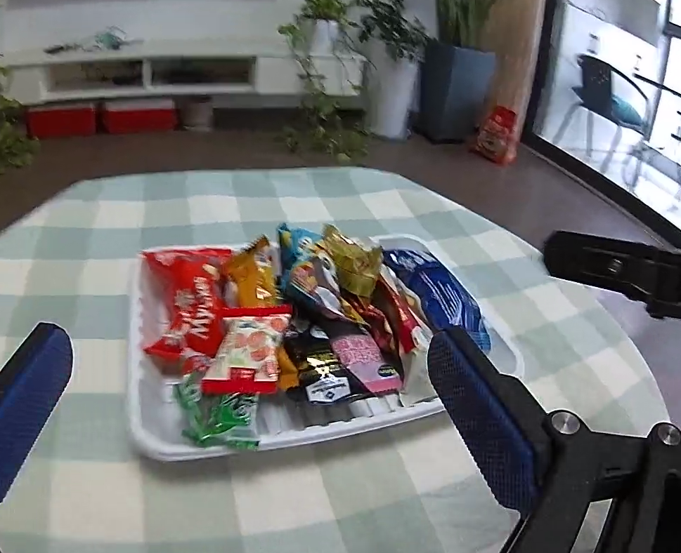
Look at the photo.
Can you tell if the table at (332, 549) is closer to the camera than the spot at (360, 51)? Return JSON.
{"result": true}
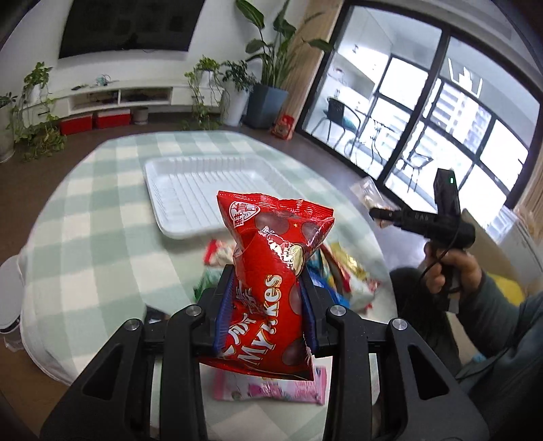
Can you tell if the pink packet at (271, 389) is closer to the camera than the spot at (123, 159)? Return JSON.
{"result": true}
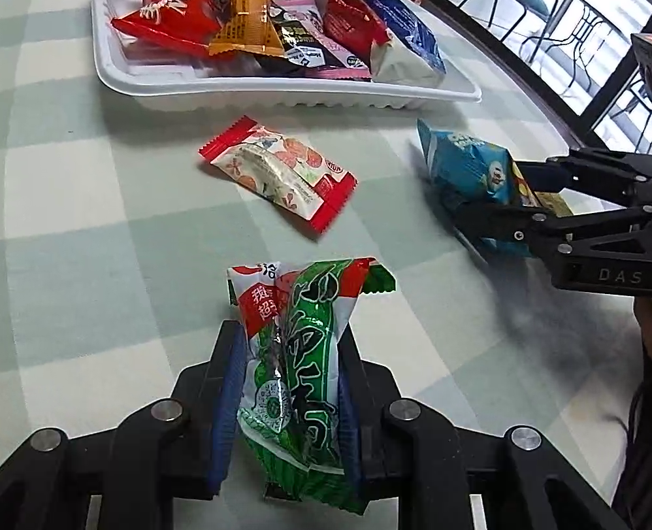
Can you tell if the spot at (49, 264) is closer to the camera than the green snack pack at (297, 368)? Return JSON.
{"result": false}
